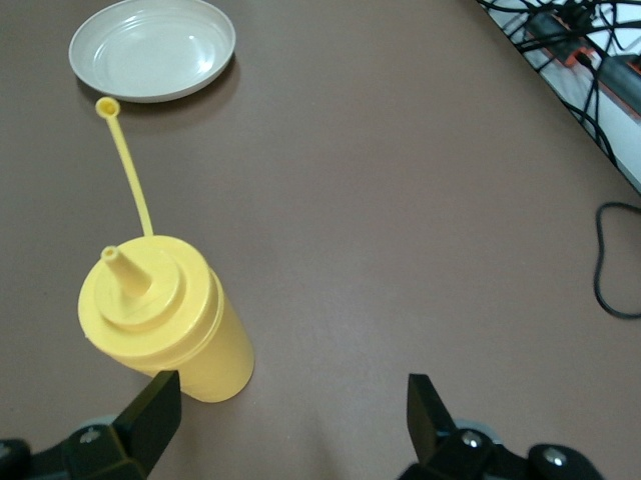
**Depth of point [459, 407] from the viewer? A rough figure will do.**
31 cm.

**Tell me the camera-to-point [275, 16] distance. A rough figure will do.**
54 cm.

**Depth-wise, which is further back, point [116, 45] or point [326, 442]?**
Point [116, 45].

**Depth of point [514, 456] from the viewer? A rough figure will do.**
10 cm.

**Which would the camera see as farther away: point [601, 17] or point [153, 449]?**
Point [601, 17].

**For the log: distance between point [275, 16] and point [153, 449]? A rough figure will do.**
57 cm.

